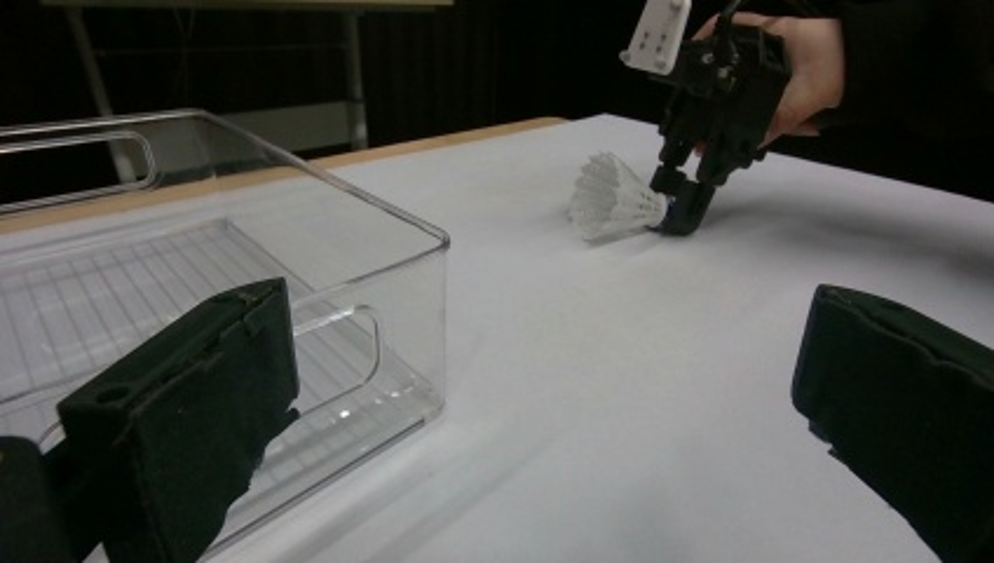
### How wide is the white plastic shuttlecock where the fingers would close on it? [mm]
56 mm

